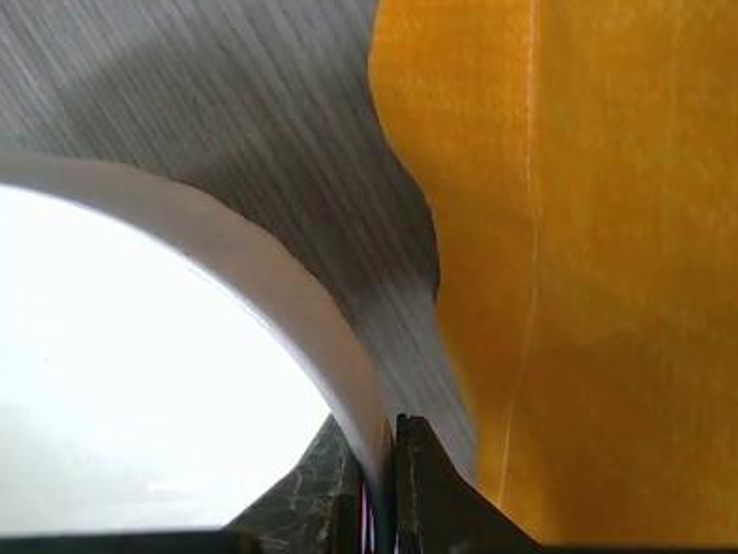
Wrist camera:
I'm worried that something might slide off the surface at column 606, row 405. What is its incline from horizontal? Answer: about 74°
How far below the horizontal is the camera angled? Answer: about 68°
